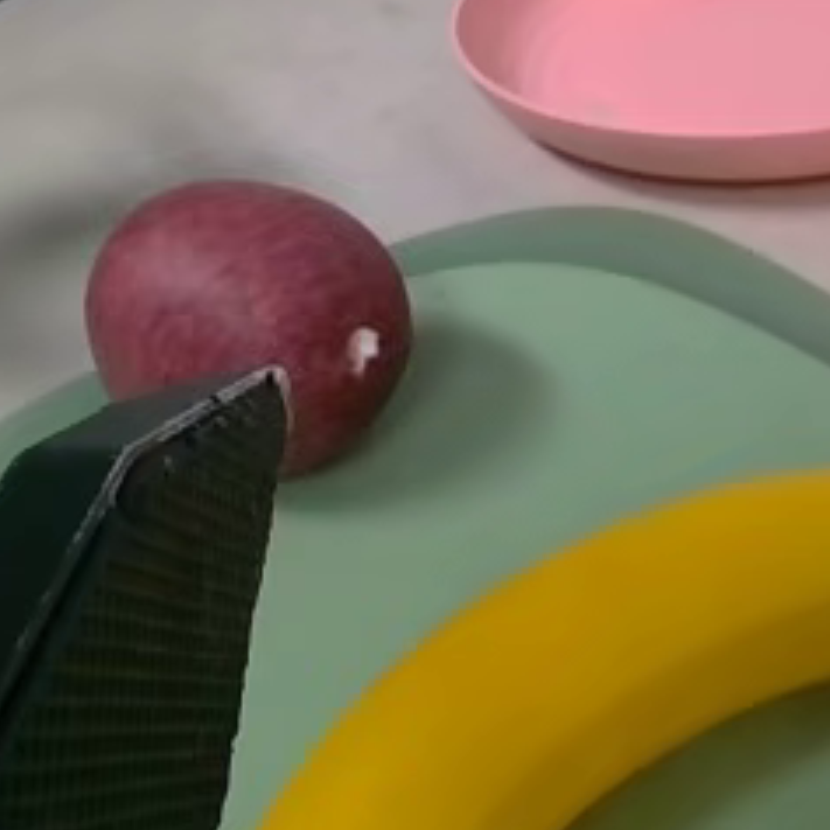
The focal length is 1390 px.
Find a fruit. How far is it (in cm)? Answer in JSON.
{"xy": [225, 278], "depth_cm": 26.6}
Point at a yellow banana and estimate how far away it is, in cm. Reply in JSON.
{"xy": [730, 597], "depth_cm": 20.9}
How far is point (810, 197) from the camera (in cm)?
33.9
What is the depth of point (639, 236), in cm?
33.1
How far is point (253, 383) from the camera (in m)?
0.10
